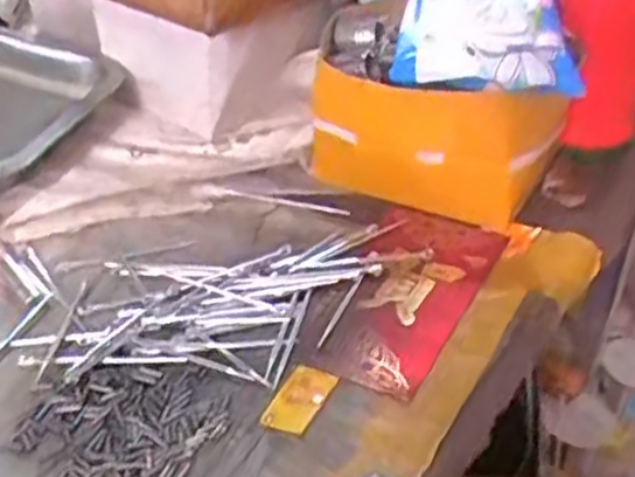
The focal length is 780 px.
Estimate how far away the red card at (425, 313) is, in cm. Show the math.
Opposite edges: (450, 220), (351, 380)
Physical size: about 11.4 cm
Size in the image = sqrt((450 - 351)^2 + (380 - 220)^2) = 188 px
Distance = focal length * physical size / size in the image = 780 * 11.4 / 188 = 47.3 cm
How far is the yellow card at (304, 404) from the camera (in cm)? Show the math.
Opposite edges: (320, 370), (279, 431)
Physical size: about 3.8 cm
Size in the image = sqrt((320 - 279)^2 + (431 - 370)^2) = 73 px
Distance = focal length * physical size / size in the image = 780 * 3.8 / 73 = 40.6 cm
